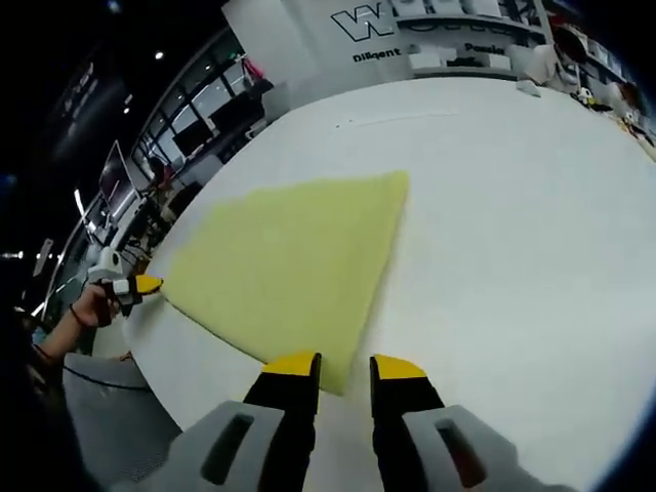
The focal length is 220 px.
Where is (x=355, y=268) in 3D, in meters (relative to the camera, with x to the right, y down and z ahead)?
(0.011, 0.009, 0.174)

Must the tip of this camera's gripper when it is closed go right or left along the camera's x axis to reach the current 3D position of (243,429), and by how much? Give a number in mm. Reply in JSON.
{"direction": "left", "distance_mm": 41}

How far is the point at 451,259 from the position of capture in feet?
0.487

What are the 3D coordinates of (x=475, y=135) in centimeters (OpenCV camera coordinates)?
(20.2, -18.3, 24.3)

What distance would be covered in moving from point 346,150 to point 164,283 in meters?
0.406

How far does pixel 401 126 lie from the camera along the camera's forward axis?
1.083 feet

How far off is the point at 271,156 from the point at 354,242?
40.8cm

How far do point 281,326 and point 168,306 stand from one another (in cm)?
23.9

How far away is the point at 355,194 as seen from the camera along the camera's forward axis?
0.778ft

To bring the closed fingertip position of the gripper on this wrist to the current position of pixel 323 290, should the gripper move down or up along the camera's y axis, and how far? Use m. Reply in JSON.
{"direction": "up", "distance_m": 0.028}

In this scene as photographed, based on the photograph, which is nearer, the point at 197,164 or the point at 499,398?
the point at 499,398

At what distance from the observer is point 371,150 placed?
300mm

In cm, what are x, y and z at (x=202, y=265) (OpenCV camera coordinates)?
(-20.4, 1.3, 27.2)

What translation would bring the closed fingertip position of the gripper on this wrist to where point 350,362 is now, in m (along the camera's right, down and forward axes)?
(-0.005, 0.014, 0.002)

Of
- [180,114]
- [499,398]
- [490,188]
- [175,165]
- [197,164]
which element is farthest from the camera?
[180,114]

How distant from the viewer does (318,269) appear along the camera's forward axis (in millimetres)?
187

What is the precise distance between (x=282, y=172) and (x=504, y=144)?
37.4 cm

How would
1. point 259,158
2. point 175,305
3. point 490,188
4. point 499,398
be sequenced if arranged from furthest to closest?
point 259,158, point 175,305, point 490,188, point 499,398

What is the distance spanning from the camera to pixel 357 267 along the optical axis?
17.4 cm

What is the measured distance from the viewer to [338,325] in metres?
0.146

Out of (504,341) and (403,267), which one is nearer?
(504,341)

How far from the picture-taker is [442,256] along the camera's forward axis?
0.503 ft

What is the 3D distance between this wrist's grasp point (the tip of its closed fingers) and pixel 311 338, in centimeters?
3.8

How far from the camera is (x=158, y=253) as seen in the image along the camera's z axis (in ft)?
1.402

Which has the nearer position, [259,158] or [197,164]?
[259,158]

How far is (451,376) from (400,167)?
23.0 centimetres

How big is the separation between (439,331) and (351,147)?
317 millimetres
